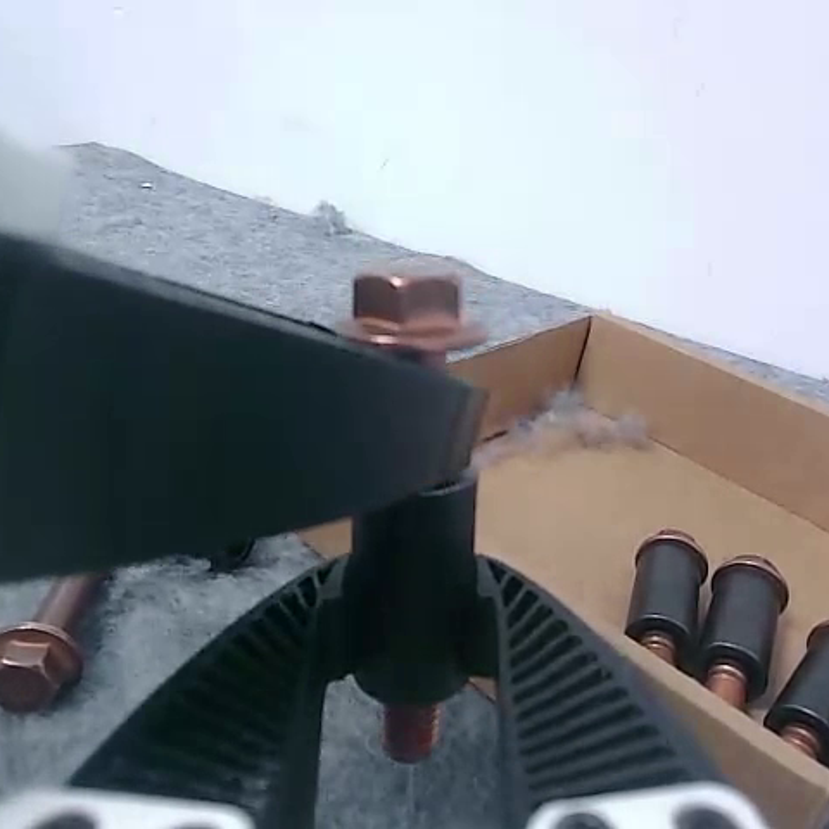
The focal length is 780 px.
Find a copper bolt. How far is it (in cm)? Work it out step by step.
Pixel: (33, 657)
Edges: (33, 621), (80, 675)
Apparent span = sqrt((80 - 33)^2 + (675 - 621)^2) = 72 px
Actual span: about 1.8 cm
Depth = focal length * actual span / apparent span = 780 * 1.8 / 72 = 19.5 cm
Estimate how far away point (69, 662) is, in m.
0.192
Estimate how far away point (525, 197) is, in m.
0.498
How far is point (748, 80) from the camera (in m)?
0.409
